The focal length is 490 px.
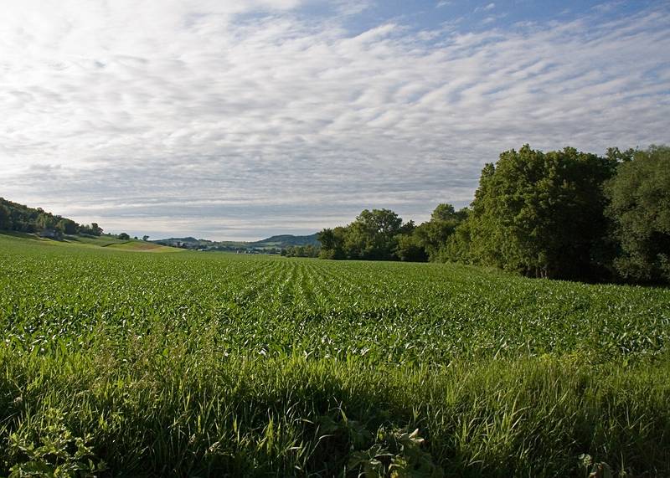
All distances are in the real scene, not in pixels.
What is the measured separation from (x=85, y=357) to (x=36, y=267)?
38.5 m

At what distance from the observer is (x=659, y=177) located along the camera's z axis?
32.9 m

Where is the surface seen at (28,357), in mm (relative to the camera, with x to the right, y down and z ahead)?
(-3784, 1456, 6027)

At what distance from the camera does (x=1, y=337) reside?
34.9ft

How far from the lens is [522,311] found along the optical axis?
19.0 metres

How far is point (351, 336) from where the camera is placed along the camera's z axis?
12.8m

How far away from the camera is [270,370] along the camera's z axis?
5.23 metres

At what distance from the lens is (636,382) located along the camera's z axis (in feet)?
19.7

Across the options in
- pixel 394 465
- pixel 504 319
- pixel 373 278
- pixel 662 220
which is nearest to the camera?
pixel 394 465

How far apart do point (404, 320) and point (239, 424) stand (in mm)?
12607

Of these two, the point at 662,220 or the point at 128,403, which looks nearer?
the point at 128,403

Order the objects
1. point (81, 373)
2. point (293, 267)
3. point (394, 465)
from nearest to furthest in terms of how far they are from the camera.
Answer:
point (394, 465), point (81, 373), point (293, 267)

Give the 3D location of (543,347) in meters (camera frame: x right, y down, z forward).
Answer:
(5.06, 2.64, 11.84)

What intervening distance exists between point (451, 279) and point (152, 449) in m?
36.0

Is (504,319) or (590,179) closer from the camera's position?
(504,319)

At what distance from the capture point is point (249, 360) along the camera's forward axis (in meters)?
6.11

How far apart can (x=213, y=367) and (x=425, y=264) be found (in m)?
71.6

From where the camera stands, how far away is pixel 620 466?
14.0 feet

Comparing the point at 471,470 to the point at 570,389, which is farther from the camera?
the point at 570,389

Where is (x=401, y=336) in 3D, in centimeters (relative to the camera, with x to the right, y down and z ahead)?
(174, 255, 1281)

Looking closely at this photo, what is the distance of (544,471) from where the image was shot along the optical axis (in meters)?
3.95

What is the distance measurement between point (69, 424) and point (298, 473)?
1.83 meters

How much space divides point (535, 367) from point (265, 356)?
16.9 feet
